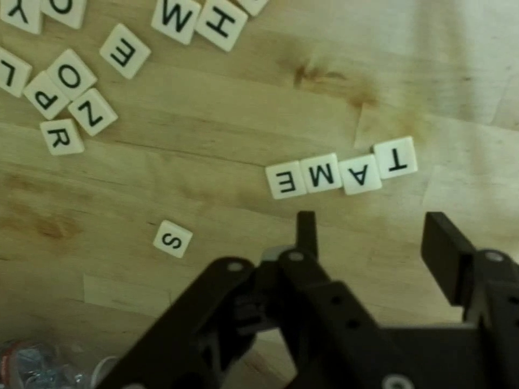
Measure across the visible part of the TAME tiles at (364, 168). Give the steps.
Real span ~ 7.6 cm
Edge pixels: (270, 189), (416, 158)
Span in pixels = sqrt((416 - 270)**2 + (189 - 158)**2) = 149 px
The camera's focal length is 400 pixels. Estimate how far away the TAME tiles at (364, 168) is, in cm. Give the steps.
Depth = focal length * real span / span in pixels = 400 * 7.6 / 149 = 20.4 cm
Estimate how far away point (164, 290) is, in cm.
25.4
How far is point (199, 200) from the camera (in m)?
0.22
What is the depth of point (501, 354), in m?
0.08
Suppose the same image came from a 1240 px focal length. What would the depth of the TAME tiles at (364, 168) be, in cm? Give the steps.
Depth = focal length * real span / span in pixels = 1240 * 7.6 / 149 = 63.2 cm
